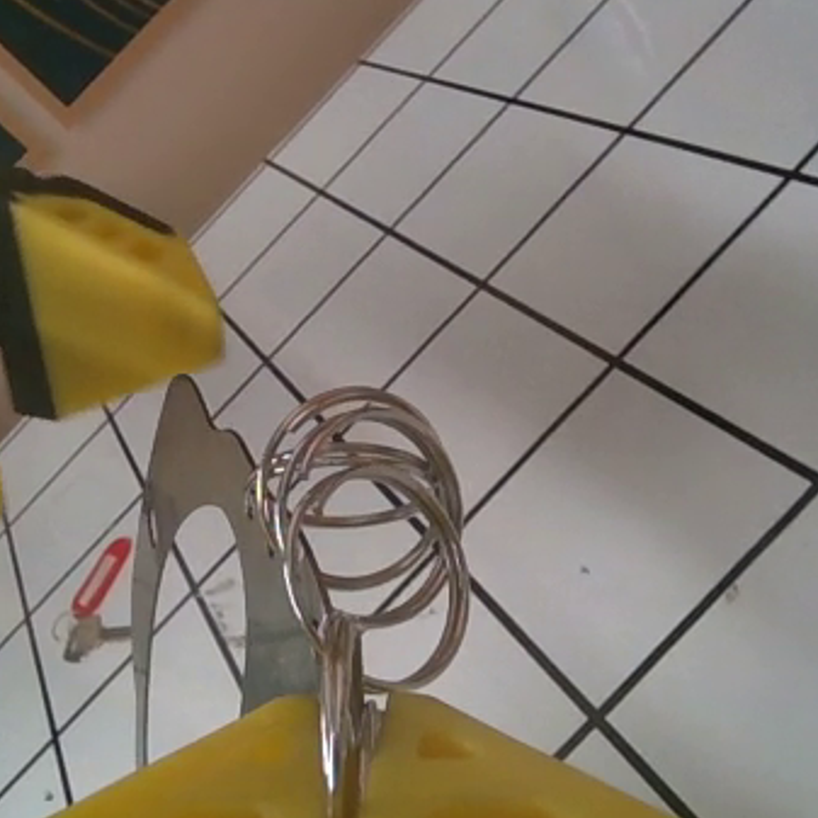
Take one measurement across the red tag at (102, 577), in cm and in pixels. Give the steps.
Actual size ~ 5.0 cm
Edge pixels: (77, 618), (127, 538)
Size in the image = sqrt((127 - 77)**2 + (618 - 538)**2) = 94 px
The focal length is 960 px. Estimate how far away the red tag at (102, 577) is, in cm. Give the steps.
Depth = focal length * actual size / size in the image = 960 * 5.0 / 94 = 51.1 cm
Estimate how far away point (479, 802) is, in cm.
7.1
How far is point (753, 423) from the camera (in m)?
0.32
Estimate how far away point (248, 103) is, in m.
0.76
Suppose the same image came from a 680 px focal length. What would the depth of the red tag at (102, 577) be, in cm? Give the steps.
Depth = focal length * actual size / size in the image = 680 * 5.0 / 94 = 36.2 cm
